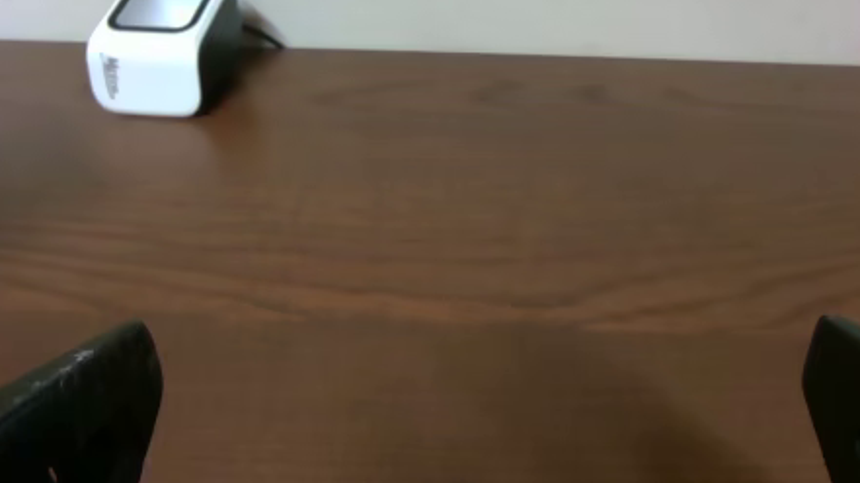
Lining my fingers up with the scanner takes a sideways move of 0.232 m to the left.
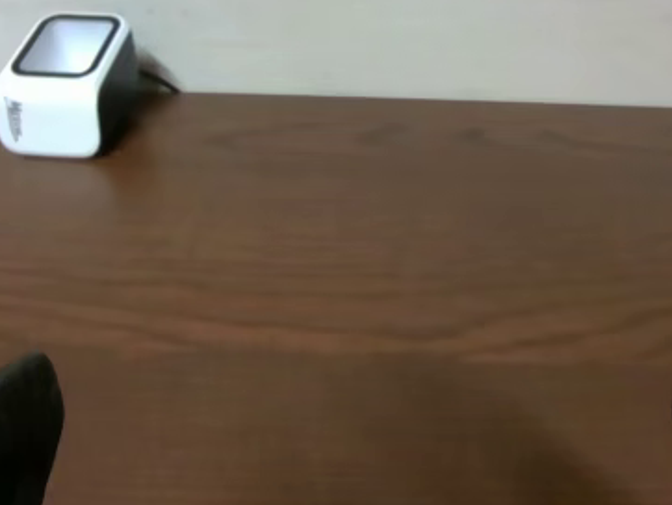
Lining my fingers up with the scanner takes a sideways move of 0.230 m to the left.
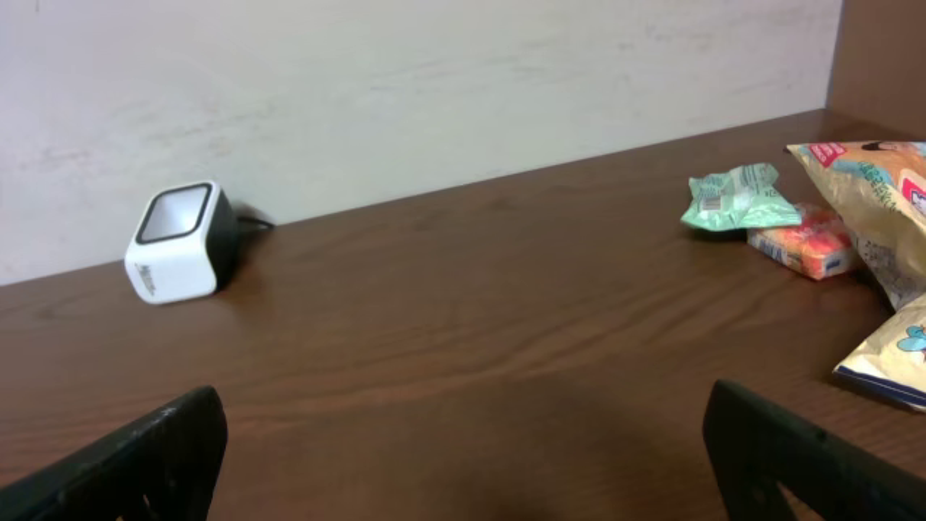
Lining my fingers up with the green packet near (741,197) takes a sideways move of 0.242 m to the right.
